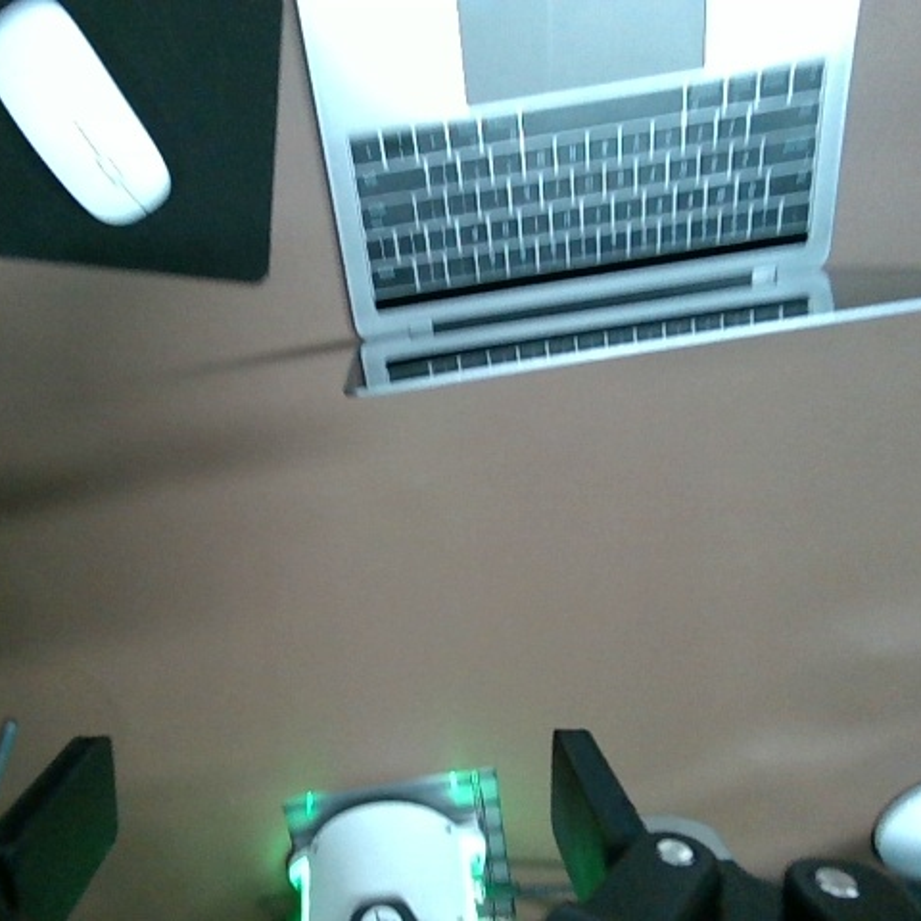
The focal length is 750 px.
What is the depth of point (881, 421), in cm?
52.3
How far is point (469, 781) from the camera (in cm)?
66.5
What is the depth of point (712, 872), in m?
0.100
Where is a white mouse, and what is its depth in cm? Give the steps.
Position in the image: (47, 75)
Opposite edges: (30, 141), (116, 84)
Span in pixels = √((116 − 30)² + (141 − 84)²) = 103 px
Physical span ≈ 5.6 cm
Depth = focal length × physical span ÷ span in pixels = 750 × 5.6 ÷ 103 = 40.8 cm
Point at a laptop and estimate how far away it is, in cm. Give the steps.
Position in the image: (563, 173)
Opposite edges: (332, 196), (835, 196)
Span in pixels = 835 − 332 = 503 px
Physical span ≈ 30.5 cm
Depth = focal length × physical span ÷ span in pixels = 750 × 30.5 ÷ 503 = 45.5 cm
